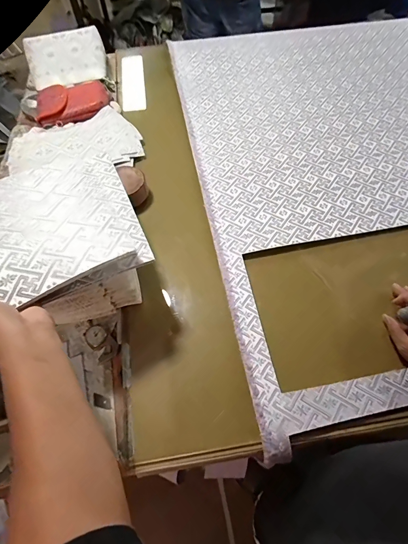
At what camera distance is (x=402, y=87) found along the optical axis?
85.2 centimetres

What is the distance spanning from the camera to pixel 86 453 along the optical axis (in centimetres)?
27.4

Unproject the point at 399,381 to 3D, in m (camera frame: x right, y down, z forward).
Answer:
(0.316, 0.177, 0.478)

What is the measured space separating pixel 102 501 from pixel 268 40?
4.042ft

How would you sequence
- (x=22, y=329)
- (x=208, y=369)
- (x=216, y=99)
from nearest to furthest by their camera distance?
(x=22, y=329)
(x=208, y=369)
(x=216, y=99)

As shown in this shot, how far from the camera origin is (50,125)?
800 millimetres

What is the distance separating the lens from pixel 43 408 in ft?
0.91

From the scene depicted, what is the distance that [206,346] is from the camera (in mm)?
609

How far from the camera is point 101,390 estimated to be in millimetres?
502

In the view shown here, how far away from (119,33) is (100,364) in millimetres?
2218

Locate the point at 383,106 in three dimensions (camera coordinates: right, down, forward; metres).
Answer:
(0.490, -0.451, 0.810)

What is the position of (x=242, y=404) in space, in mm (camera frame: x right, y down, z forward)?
(77, 266, 594)

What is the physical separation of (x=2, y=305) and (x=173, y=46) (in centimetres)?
99.2

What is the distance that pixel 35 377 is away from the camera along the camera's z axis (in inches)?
11.46

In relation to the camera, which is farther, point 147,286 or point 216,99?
point 216,99

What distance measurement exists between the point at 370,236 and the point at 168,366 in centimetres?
49.3

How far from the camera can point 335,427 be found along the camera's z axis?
45.3 centimetres

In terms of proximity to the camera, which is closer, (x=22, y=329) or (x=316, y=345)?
(x=22, y=329)

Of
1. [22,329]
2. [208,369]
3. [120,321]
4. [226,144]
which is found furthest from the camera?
[226,144]

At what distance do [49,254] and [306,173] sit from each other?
0.58 meters

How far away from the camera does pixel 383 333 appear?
1.713 ft

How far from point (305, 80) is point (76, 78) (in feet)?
2.23
